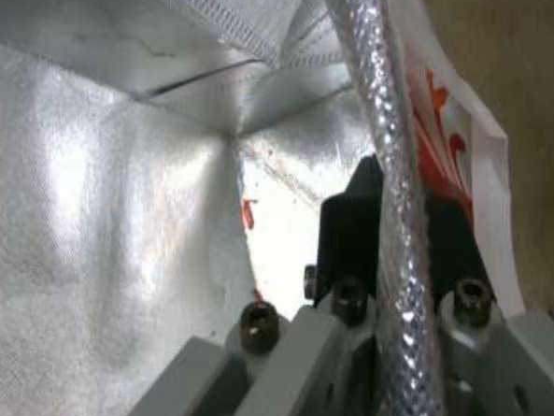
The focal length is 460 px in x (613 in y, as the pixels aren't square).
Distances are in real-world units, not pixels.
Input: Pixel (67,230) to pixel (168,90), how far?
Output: Roughly 7.4 cm in a straight line.
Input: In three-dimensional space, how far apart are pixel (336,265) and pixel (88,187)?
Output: Estimated: 18.4 cm.
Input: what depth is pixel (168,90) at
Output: Depth: 26.0 cm.
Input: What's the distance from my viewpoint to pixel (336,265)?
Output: Roughly 10.9 cm from the viewpoint.
